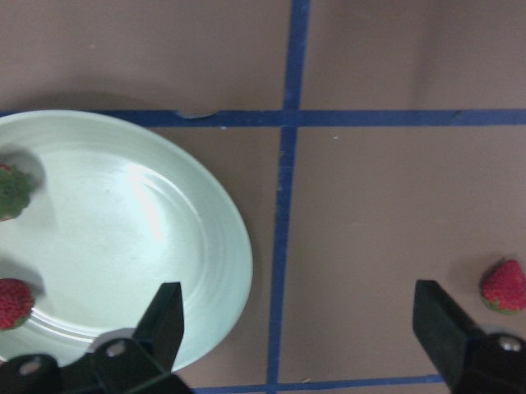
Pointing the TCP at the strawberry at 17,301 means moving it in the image down.
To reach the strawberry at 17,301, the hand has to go left.
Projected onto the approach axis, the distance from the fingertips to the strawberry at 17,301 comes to 6.6 cm.
